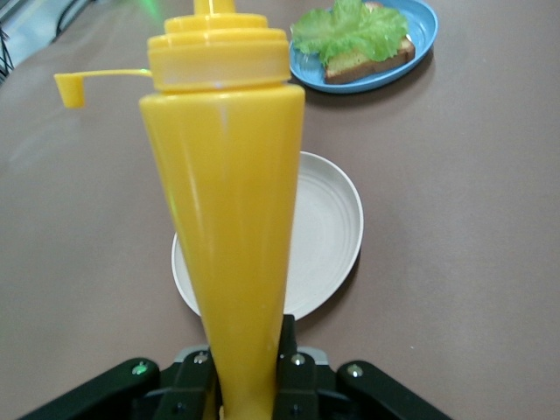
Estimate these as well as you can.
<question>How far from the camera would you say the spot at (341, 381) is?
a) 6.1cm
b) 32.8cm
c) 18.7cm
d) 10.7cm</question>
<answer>d</answer>
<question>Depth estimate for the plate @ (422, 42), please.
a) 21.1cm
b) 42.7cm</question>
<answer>b</answer>
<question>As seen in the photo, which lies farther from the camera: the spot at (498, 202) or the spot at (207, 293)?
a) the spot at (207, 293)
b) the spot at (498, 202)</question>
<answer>b</answer>
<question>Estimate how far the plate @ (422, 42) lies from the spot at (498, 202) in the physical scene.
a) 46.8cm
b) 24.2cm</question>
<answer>b</answer>
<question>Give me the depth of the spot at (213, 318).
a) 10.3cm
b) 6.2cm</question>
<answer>a</answer>
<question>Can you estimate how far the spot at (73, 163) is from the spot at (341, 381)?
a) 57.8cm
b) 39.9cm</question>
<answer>a</answer>
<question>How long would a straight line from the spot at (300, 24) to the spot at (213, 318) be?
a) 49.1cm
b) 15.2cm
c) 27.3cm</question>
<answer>a</answer>
